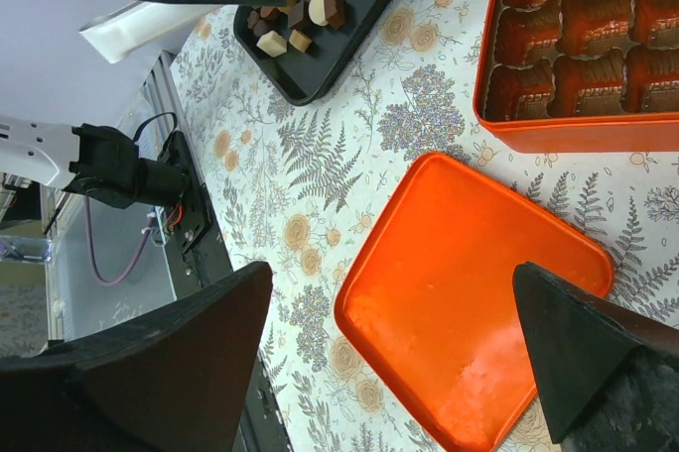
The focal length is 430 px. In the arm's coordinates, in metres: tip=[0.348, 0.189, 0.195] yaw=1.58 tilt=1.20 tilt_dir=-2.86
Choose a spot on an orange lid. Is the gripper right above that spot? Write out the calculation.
Orange lid: pixel (426, 317)
Spot straight below the gripper: (552, 296)
Offset right in the image ≈ -0.103 m
Offset up in the image ≈ -0.013 m
Image right, in the arm's axes = (cos(yaw), sin(yaw)) = (cos(1.58), sin(1.58)) = (-0.009, 1.000)
Image up, in the arm's axes = (-sin(yaw), cos(yaw)) = (-1.000, -0.009)
Move = offset right × image right + offset up × image up = -0.103 × (-0.009, 1.000) + (-0.013) × (-1.000, -0.009) = (0.014, -0.103) m
Target = tip + move = (0.348, 0.189) + (0.014, -0.103) = (0.362, 0.086) m
Length of the move = √(0.014² + (-0.103)²) = 0.104 m
Lined up (within 0.02 m)? 0.104 ≥ 0.02, so no
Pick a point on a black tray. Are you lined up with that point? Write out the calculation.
Black tray: pixel (304, 74)
Spot straight below the gripper: (552, 296)
Offset right in the image ≈ -0.261 m
Offset up in the image ≈ 0.267 m
Image right, in the arm's axes = (cos(yaw), sin(yaw)) = (cos(1.58), sin(1.58)) = (-0.009, 1.000)
Image up, in the arm's axes = (-sin(yaw), cos(yaw)) = (-1.000, -0.009)
Move = offset right × image right + offset up × image up = -0.261 × (-0.009, 1.000) + 0.267 × (-1.000, -0.009) = (-0.265, -0.263) m
Target = tip + move = (0.348, 0.189) + (-0.265, -0.263) = (0.083, -0.074) m
Length of the move = √((-0.265)² + (-0.263)²) = 0.373 m
Lined up (within 0.02 m)? 0.373 ≥ 0.02, so no
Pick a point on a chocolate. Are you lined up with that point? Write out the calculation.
Chocolate: pixel (333, 5)
Spot straight below the gripper: (552, 296)
Offset right in the image ≈ -0.198 m
Offset up in the image ≈ 0.319 m
Image right, in the arm's axes = (cos(yaw), sin(yaw)) = (cos(1.58), sin(1.58)) = (-0.009, 1.000)
Image up, in the arm's axes = (-sin(yaw), cos(yaw)) = (-1.000, -0.009)
Move = offset right × image right + offset up × image up = -0.198 × (-0.009, 1.000) + 0.319 × (-1.000, -0.009) = (-0.317, -0.201) m
Target = tip + move = (0.348, 0.189) + (-0.317, -0.201) = (0.031, -0.012) m
Length of the move = √((-0.317)² + (-0.201)²) = 0.375 m
Lined up (within 0.02 m)? 0.375 ≥ 0.02, so no
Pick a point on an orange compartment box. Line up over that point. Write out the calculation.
Orange compartment box: pixel (678, 13)
Spot straight below the gripper: (552, 296)
Offset right in the image ≈ 0.100 m
Offset up in the image ≈ 0.173 m
Image right, in the arm's axes = (cos(yaw), sin(yaw)) = (cos(1.58), sin(1.58)) = (-0.009, 1.000)
Image up, in the arm's axes = (-sin(yaw), cos(yaw)) = (-1.000, -0.009)
Move = offset right × image right + offset up × image up = 0.100 × (-0.009, 1.000) + 0.173 × (-1.000, -0.009) = (-0.174, 0.098) m
Target = tip + move = (0.348, 0.189) + (-0.174, 0.098) = (0.174, 0.287) m
Length of the move = √((-0.174)² + 0.098²) = 0.200 m
Lined up to begin with (within 0.02 m)? 0.200 ≥ 0.02, so no
